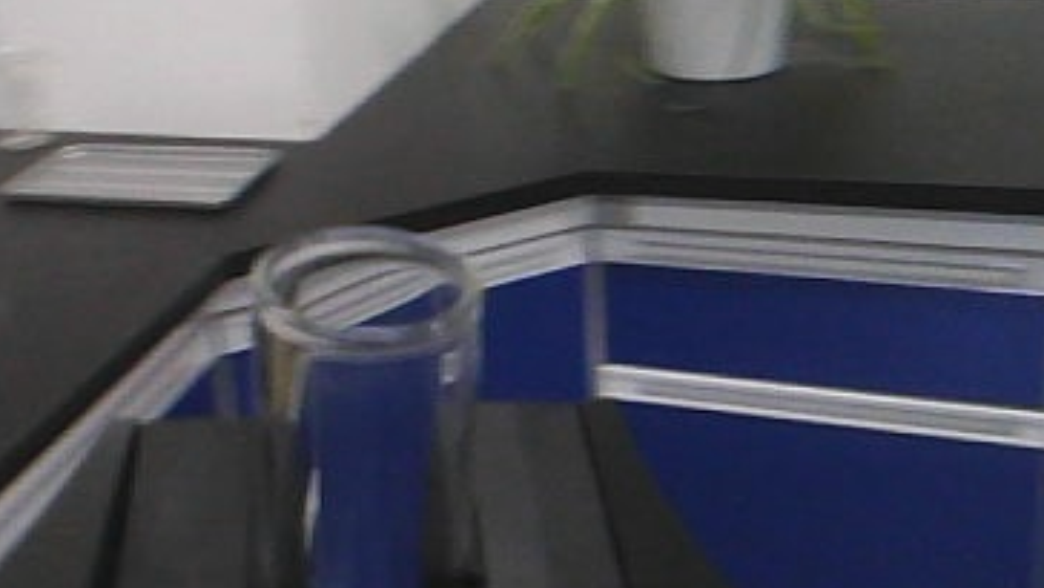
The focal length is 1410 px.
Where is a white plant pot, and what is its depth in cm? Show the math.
Pixel: (718, 21)
Endpoints: (643, 20), (790, 20)
Apparent size = 790 - 643 = 147 px
Physical size: about 14.9 cm
Depth = focal length * physical size / apparent size = 1410 * 14.9 / 147 = 142.9 cm
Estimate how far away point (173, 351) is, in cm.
110.6
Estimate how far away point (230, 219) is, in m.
1.211
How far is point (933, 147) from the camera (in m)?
1.258
